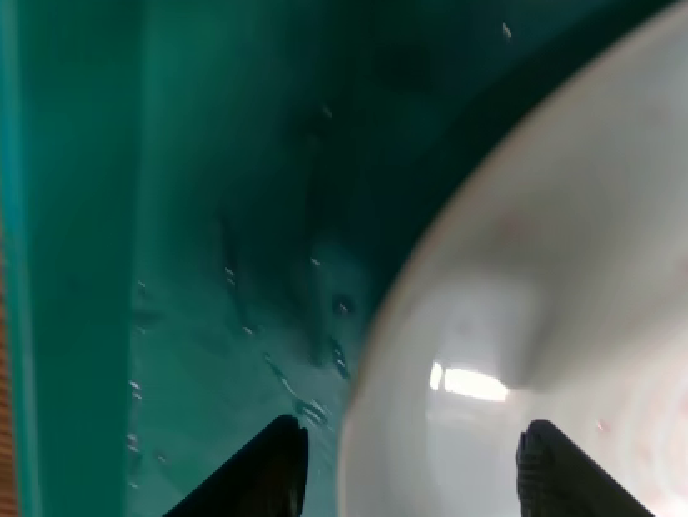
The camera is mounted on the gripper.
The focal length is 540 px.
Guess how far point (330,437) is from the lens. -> about 4.7 inches
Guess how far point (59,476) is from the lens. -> about 5.0 inches
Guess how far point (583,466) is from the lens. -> about 2.8 inches
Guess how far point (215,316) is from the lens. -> about 4.3 inches
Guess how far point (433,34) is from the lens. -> about 3.2 inches
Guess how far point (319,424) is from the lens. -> about 4.6 inches
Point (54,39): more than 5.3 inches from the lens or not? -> nope
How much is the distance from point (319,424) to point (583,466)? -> about 2.4 inches
